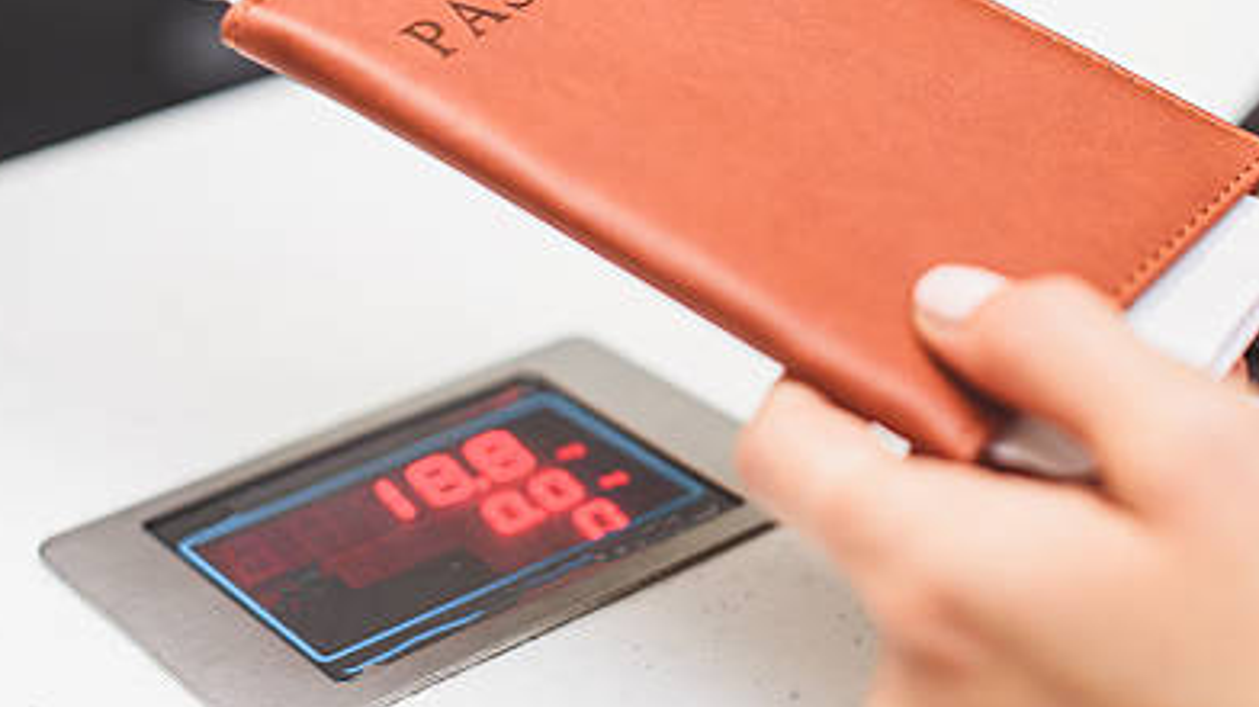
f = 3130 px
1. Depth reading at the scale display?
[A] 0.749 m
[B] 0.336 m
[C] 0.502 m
[C] 0.502 m
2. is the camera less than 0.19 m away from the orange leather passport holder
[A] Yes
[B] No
[B] No
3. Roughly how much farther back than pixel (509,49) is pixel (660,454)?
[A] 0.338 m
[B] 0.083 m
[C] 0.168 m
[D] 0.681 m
[B] 0.083 m
